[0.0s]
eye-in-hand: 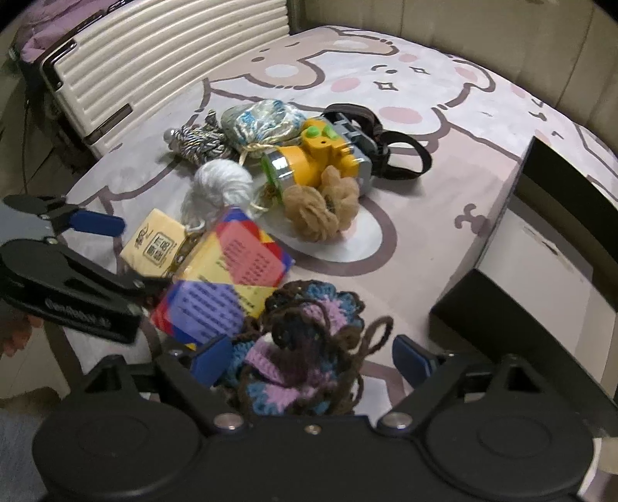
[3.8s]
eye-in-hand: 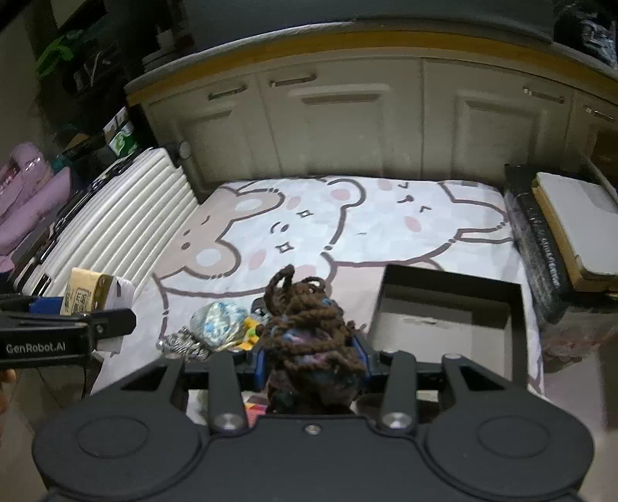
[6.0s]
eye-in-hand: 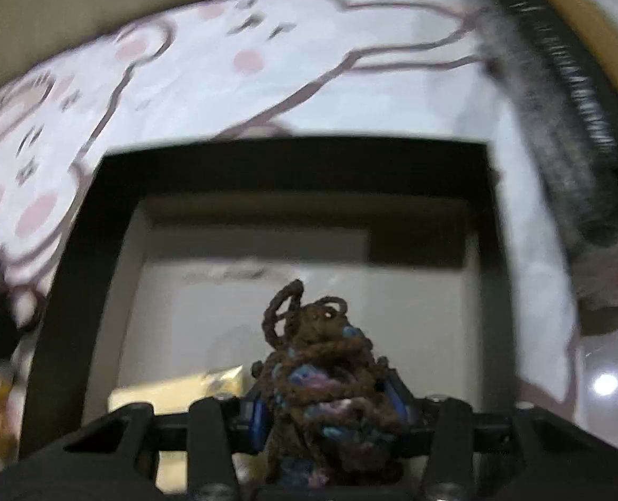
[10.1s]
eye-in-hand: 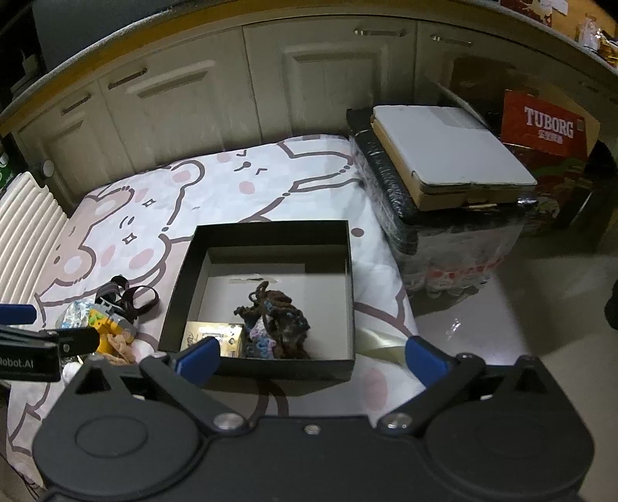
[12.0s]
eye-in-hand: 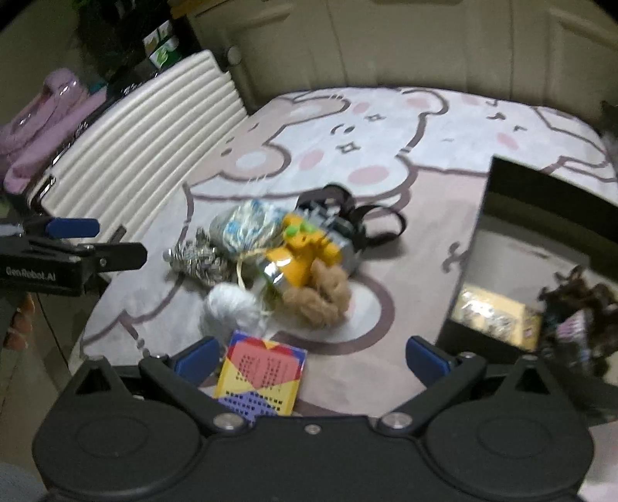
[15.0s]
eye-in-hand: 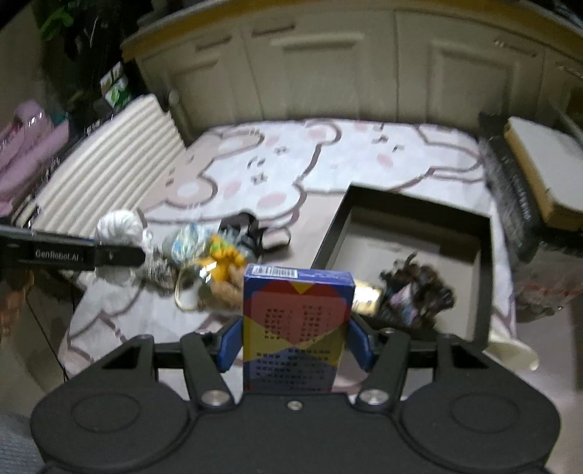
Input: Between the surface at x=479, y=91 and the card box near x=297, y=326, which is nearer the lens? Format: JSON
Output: {"result": "card box near x=297, y=326"}
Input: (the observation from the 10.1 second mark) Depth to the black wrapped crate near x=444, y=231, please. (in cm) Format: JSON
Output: {"result_cm": 34.5}
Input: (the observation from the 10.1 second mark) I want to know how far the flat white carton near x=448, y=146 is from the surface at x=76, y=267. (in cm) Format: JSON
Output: {"result_cm": 69.5}
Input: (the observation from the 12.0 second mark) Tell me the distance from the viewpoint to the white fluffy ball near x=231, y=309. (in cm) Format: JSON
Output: {"result_cm": 21.0}
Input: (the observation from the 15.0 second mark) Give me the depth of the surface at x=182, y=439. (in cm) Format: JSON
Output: {"result_cm": 4.0}
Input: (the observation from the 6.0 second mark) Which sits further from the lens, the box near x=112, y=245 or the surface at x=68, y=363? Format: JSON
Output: {"result": "box near x=112, y=245"}
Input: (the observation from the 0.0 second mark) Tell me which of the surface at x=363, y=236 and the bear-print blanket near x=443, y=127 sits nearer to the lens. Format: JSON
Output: {"result": "surface at x=363, y=236"}
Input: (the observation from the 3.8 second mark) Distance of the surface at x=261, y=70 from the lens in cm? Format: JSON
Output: {"result_cm": 50.7}
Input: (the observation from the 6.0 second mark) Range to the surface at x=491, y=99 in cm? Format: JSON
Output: {"result_cm": 26.3}
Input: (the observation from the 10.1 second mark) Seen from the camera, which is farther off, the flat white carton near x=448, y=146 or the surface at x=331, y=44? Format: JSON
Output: {"result": "surface at x=331, y=44"}
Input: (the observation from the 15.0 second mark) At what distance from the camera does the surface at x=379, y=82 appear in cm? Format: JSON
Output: {"result_cm": 50.0}
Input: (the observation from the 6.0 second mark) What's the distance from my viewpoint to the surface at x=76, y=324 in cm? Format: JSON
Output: {"result_cm": 17.7}
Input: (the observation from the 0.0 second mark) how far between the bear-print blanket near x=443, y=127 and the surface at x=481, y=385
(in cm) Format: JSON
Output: {"result_cm": 30.2}
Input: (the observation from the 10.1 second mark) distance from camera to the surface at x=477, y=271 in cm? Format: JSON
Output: {"result_cm": 43.7}
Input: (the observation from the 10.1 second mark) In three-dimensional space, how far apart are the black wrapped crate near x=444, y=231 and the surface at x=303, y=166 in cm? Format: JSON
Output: {"result_cm": 30.8}
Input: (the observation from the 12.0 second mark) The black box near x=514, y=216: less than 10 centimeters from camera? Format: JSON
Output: {"result": false}
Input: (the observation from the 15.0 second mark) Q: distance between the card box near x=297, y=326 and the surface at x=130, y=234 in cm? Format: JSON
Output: {"result_cm": 17.0}
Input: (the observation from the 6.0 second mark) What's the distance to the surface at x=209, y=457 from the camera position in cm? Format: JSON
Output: {"result_cm": 6.4}
